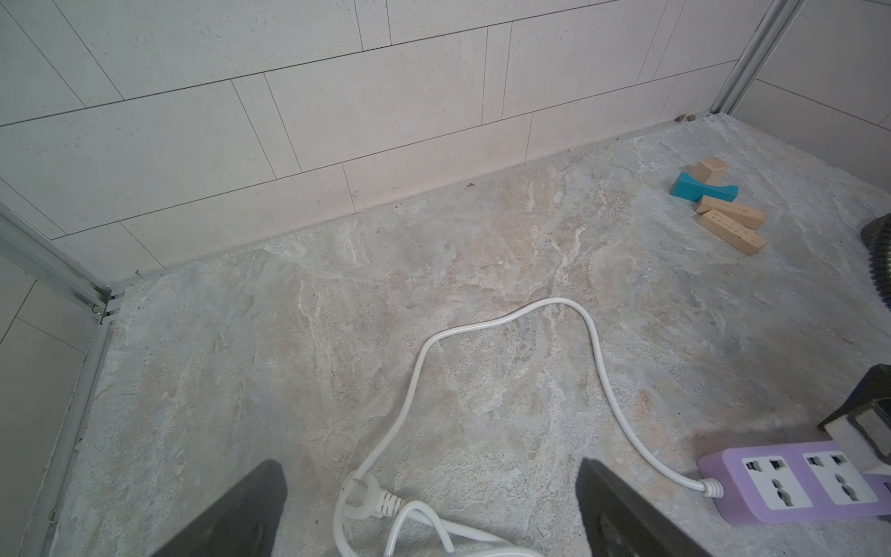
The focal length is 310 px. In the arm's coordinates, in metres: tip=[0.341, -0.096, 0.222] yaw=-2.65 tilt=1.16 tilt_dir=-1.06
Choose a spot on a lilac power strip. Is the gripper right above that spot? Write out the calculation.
Lilac power strip: at (795, 482)
Spot straight below the gripper: (447, 531)
Offset right in the image ≈ 0.280 m
Offset up in the image ≈ 0.026 m
Image right, in the arm's axes = (cos(yaw), sin(yaw)) = (cos(-2.65), sin(-2.65)) = (-0.882, -0.472)
Image up, in the arm's axes = (-sin(yaw), cos(yaw)) = (0.472, -0.882)
Move = offset right × image right + offset up × image up = 0.280 × (-0.882, -0.472) + 0.026 × (0.472, -0.882) = (-0.235, -0.155) m
New position = tip + move = (0.341, -0.096) + (-0.235, -0.155) = (0.106, -0.251) m
Distance to move = √((-0.235)² + (-0.155)²) = 0.282 m
Lined up (within 0.02 m)? 0.282 ≥ 0.02, so no
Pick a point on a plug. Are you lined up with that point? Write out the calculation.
Plug: at (366, 496)
Spot straight below the gripper: (447, 531)
Offset right in the image ≈ -0.066 m
Offset up in the image ≈ 0.023 m
Image right, in the arm's axes = (cos(yaw), sin(yaw)) = (cos(-2.65), sin(-2.65)) = (-0.882, -0.472)
Image up, in the arm's axes = (-sin(yaw), cos(yaw)) = (0.472, -0.882)
Move = offset right × image right + offset up × image up = -0.066 × (-0.882, -0.472) + 0.023 × (0.472, -0.882) = (0.069, 0.011) m
New position = tip + move = (0.341, -0.096) + (0.069, 0.011) = (0.410, -0.085) m
Distance to move = √(0.069² + 0.011²) = 0.070 m
Lined up (within 0.02 m)? 0.070 ≥ 0.02, so no
